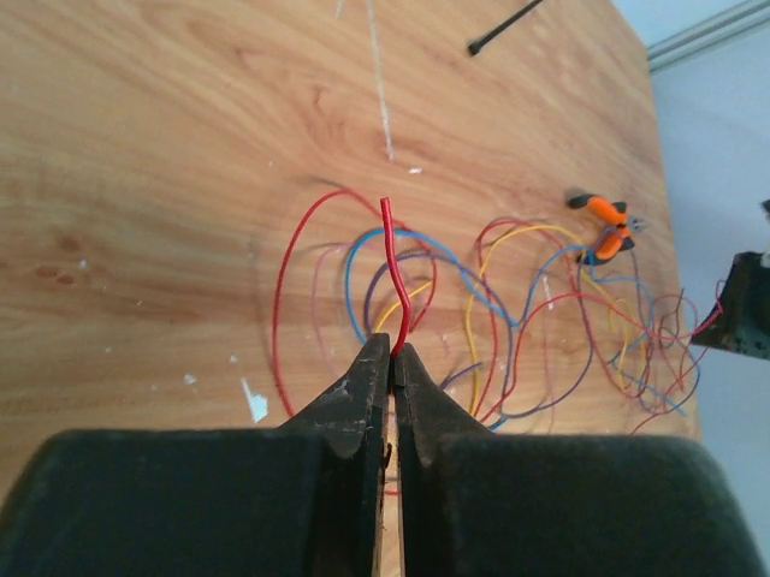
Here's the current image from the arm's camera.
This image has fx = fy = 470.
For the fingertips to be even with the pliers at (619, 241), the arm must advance 242 mm.
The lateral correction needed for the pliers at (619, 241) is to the right.
